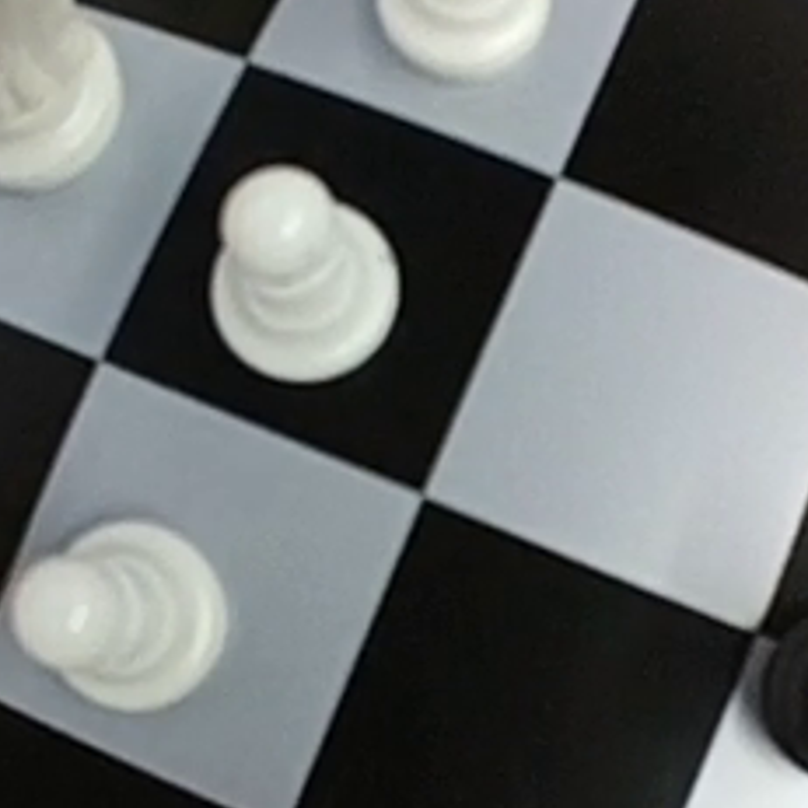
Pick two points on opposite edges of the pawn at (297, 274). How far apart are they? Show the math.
Physical span ≈ 1.6 cm
Edge pixels: (215, 274), (397, 274)
Span in the image = 397 − 215 = 182 px
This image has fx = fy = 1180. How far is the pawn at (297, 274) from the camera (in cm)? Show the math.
Distance from the camera = focal length × physical span / span in the image = 1180 × 1.6 / 182 = 10.4 cm
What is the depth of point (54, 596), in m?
0.076
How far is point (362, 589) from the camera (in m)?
0.100
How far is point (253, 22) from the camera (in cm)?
10.5
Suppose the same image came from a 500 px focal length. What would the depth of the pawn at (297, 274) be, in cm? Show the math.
Distance from the camera = focal length × physical span / span in the image = 500 × 1.6 / 182 = 4.4 cm
